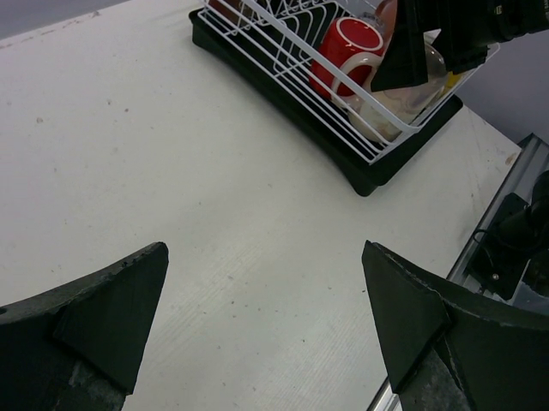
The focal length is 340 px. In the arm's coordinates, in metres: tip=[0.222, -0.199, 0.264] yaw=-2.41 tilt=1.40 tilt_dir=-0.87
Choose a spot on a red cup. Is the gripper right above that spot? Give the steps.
Red cup: at (349, 38)
Spot straight below the gripper: (218, 351)
Gap right in the image ≈ 0.124 m
Gap up in the image ≈ 0.364 m
Image right, in the arm's axes = (cos(yaw), sin(yaw)) = (cos(-2.41), sin(-2.41)) = (-0.744, -0.668)
Image up, in the arm's axes = (-sin(yaw), cos(yaw)) = (0.668, -0.744)
Move = gap right × image right + gap up × image up = 0.124 × (-0.744, -0.668) + 0.364 × (0.668, -0.744) = (0.151, -0.354) m
Target = tip + move = (0.222, -0.199) + (0.151, -0.354) = (0.373, -0.553) m
Length of the move = √(0.151² + (-0.354)²) = 0.385 m
Lined up (within 0.02 m)? 0.385 ≥ 0.02, so no
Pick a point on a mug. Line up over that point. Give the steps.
Mug: at (407, 102)
Spot straight below the gripper: (218, 351)
Gap right in the image ≈ 0.194 m
Gap up in the image ≈ 0.272 m
Image right, in the arm's axes = (cos(yaw), sin(yaw)) = (cos(-2.41), sin(-2.41)) = (-0.744, -0.668)
Image up, in the arm's axes = (-sin(yaw), cos(yaw)) = (0.668, -0.744)
Move = gap right × image right + gap up × image up = 0.194 × (-0.744, -0.668) + 0.272 × (0.668, -0.744) = (0.037, -0.332) m
Target = tip + move = (0.222, -0.199) + (0.037, -0.332) = (0.259, -0.531) m
Length of the move = √(0.037² + (-0.332)²) = 0.334 m
Lined up to begin with (within 0.02 m)? 0.334 ≥ 0.02, so no
